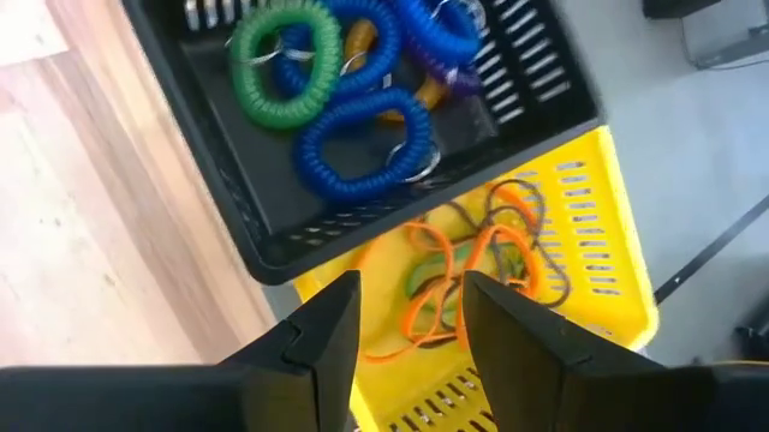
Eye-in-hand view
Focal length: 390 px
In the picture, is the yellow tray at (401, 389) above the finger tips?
no
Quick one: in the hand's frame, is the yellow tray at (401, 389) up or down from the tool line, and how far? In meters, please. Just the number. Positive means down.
0.095
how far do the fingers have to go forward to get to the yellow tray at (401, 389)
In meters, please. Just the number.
0.059
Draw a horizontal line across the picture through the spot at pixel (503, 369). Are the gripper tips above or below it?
above
